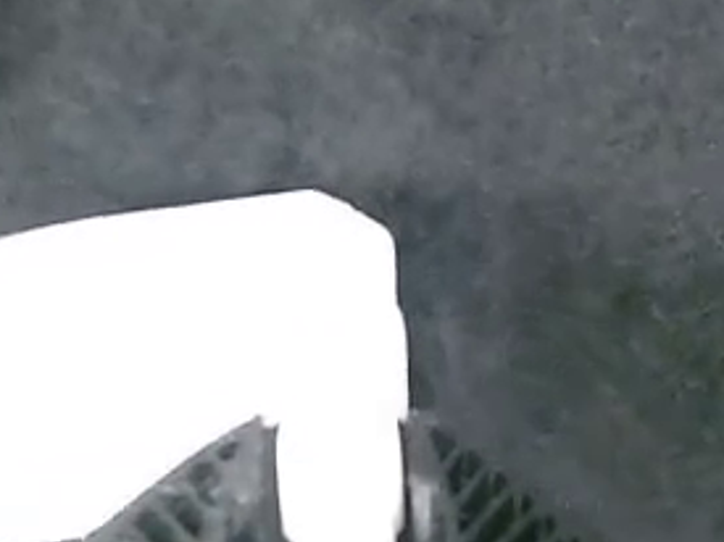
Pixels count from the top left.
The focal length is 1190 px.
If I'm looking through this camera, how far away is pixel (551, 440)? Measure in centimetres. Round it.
It's 16 centimetres away.
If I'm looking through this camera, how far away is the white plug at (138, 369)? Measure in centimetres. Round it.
It's 14 centimetres away.
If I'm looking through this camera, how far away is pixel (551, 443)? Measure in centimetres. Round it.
It's 16 centimetres away.
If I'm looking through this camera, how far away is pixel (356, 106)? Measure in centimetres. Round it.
It's 14 centimetres away.
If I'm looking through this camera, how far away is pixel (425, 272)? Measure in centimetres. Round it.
It's 15 centimetres away.
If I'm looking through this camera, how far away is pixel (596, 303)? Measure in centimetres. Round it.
It's 15 centimetres away.
